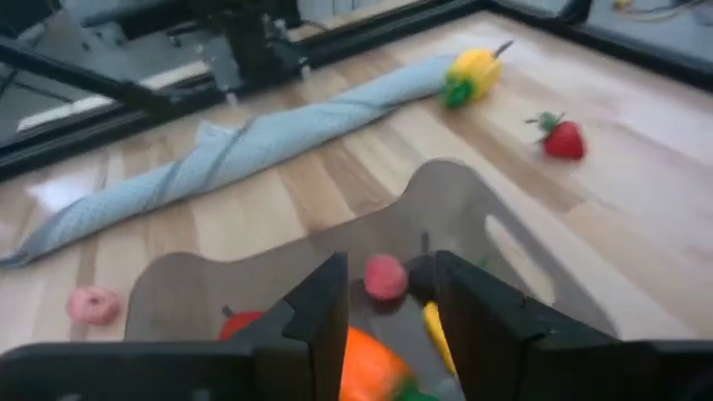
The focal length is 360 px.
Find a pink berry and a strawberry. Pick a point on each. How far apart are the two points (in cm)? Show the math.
Pink berry: at (384, 276), depth ≈ 23.6 cm
Strawberry: at (563, 140), depth ≈ 30.2 cm
Gap across the image ≈ 18.5 cm
Depth gap = 30.2 - 23.6 = 6.6 cm
Distance = √(gap across the image² + depth gap²) = √(18.5² + 6.6²) = 19.6 cm
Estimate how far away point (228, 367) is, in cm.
3.5
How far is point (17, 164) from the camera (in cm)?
43.3
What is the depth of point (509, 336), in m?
0.063
